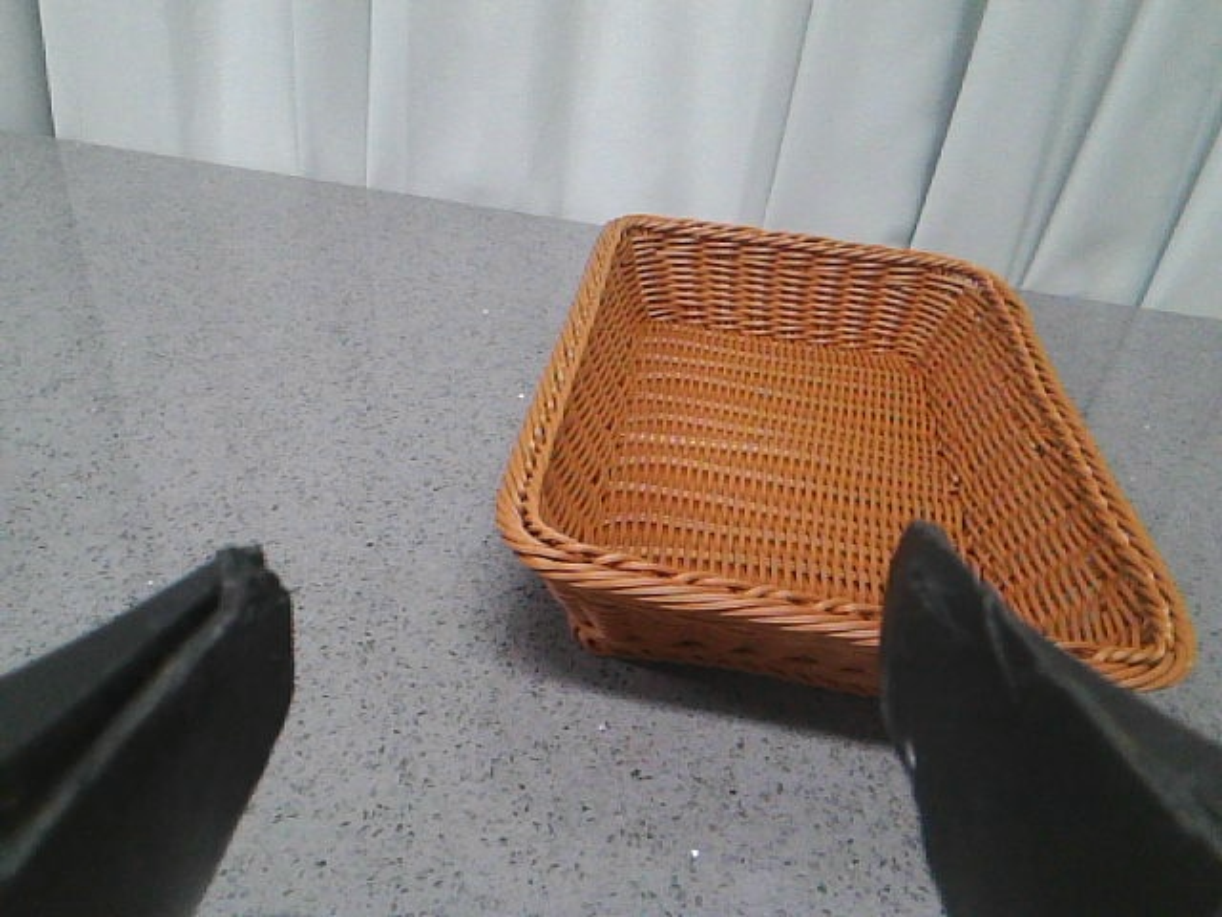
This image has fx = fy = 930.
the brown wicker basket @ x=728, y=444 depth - 481 millimeters
